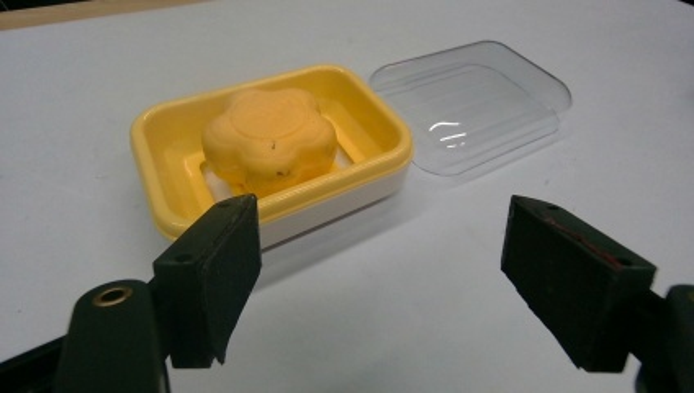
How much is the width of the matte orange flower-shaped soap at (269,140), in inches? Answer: 2.4 in
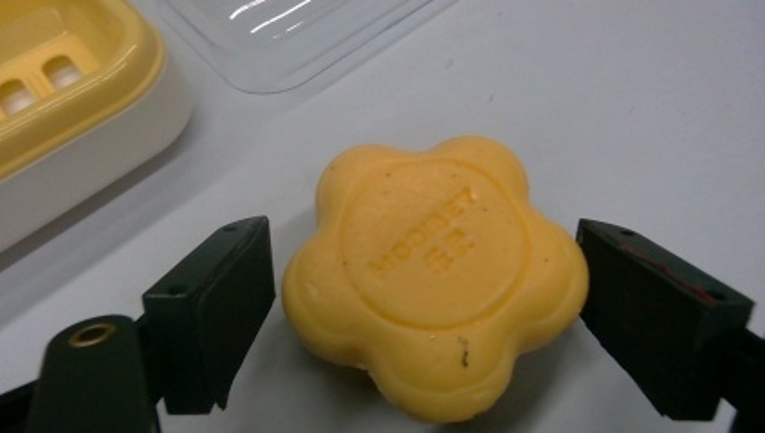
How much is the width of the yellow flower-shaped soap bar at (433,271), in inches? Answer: 2.3 in
